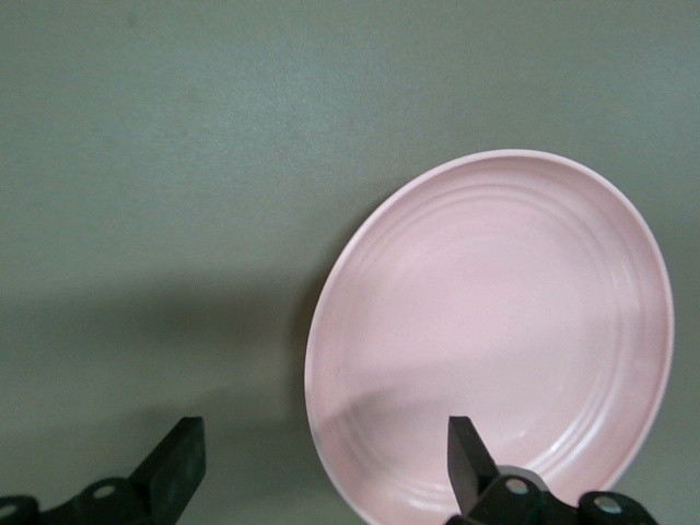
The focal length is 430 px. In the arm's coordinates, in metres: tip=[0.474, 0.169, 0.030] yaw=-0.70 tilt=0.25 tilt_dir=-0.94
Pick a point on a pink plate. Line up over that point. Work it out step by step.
Pink plate: at (499, 295)
Where the gripper would land: (320, 409)
Offset right in the picture ≈ 0.100 m
Offset up in the picture ≈ 0.037 m
Picture right, in the arm's axes = (cos(yaw), sin(yaw)) = (cos(-0.70), sin(-0.70)) = (0.765, -0.644)
Picture up, in the arm's axes = (-sin(yaw), cos(yaw)) = (0.644, 0.765)
Move = offset right × picture right + offset up × picture up = 0.100 × (0.765, -0.644) + 0.037 × (0.644, 0.765) = (0.100, -0.036) m
Target = tip + move = (0.474, 0.169) + (0.100, -0.036) = (0.574, 0.133) m
Length of the move = √(0.100² + (-0.036)²) = 0.106 m
Already lined up (within 0.02 m)? 0.106 ≥ 0.02, so no
